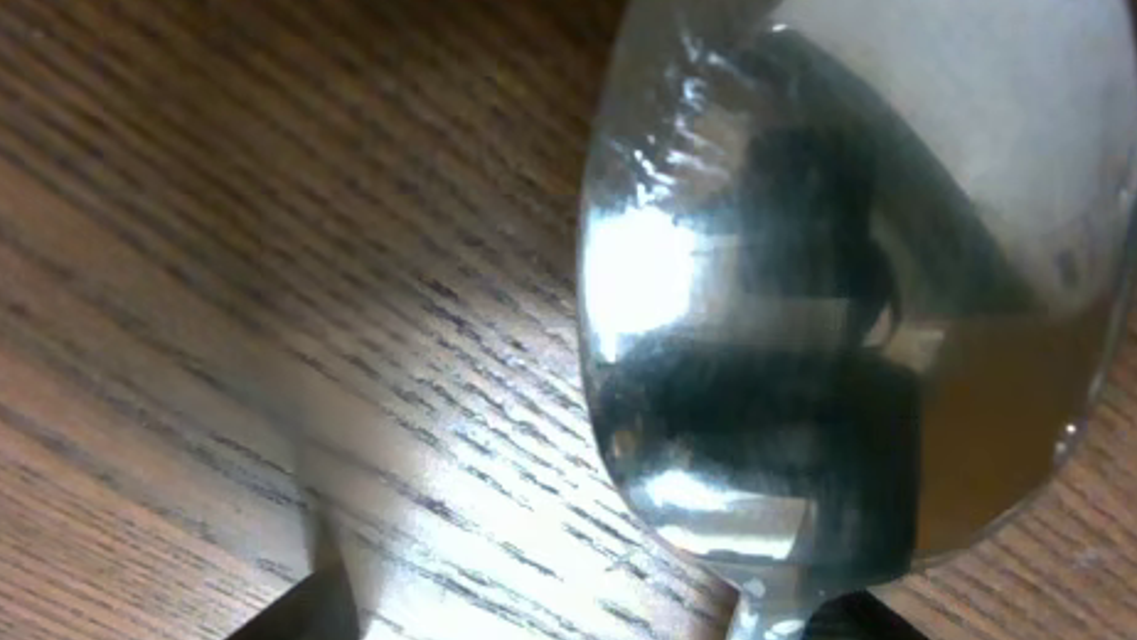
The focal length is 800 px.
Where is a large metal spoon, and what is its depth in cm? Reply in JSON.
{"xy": [862, 222], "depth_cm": 6.6}
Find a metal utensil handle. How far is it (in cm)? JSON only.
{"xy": [764, 628], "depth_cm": 9.4}
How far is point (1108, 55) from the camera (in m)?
0.060
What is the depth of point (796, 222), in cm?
6.6
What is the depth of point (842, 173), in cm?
6.4
